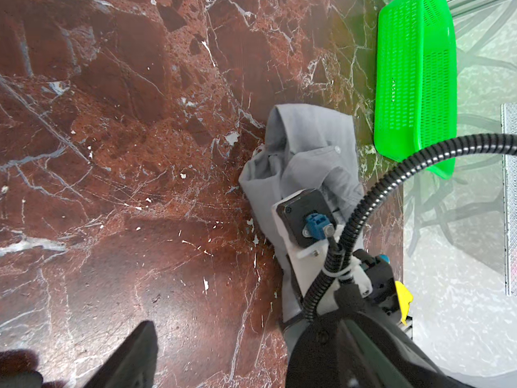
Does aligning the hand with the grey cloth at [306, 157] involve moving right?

yes

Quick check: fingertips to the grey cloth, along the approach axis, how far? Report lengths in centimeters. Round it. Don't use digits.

twenty-two centimetres

